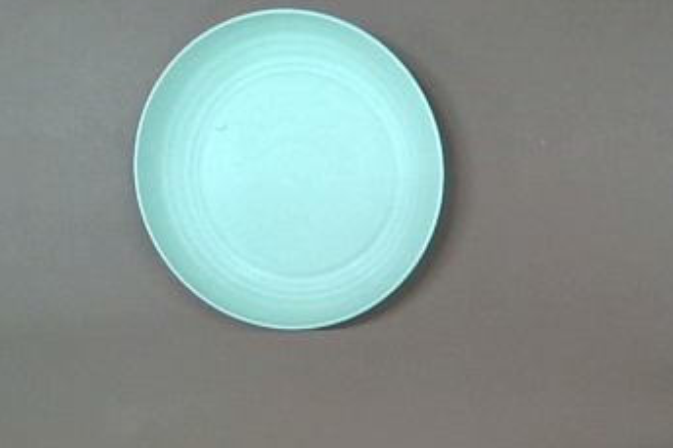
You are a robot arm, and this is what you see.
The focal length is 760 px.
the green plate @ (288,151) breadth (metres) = 0.228
